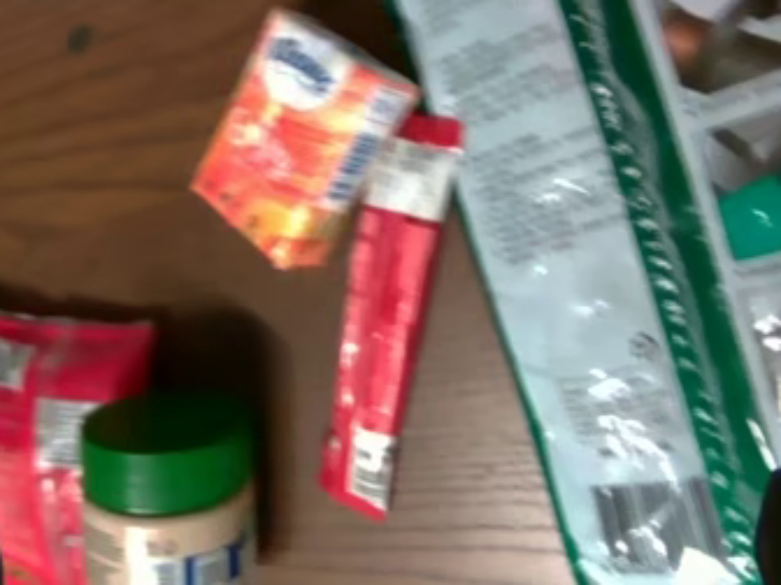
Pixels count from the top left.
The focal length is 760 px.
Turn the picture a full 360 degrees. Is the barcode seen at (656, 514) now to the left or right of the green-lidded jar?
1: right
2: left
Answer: 1
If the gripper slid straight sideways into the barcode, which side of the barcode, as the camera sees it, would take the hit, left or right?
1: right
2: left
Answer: 2
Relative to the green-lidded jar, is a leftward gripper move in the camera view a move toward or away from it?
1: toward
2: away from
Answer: 1
